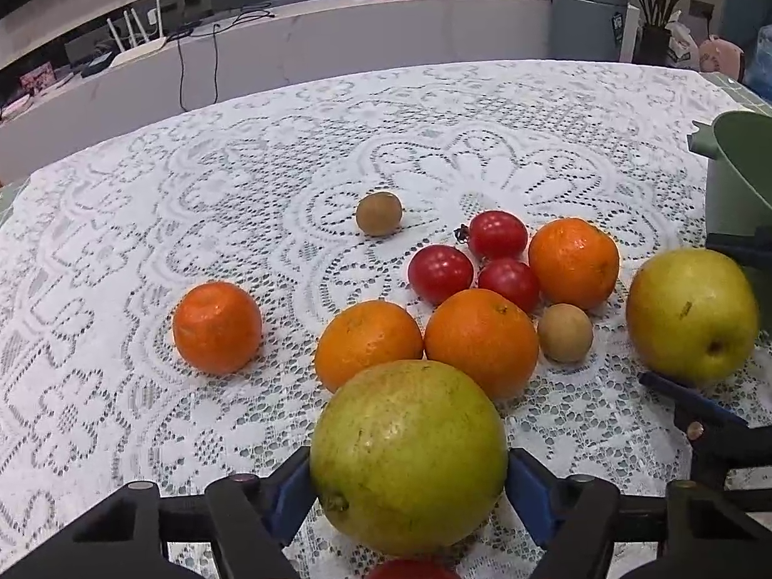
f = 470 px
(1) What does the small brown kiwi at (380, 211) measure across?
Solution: 26 millimetres
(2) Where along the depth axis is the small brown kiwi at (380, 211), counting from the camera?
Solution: 259 millimetres
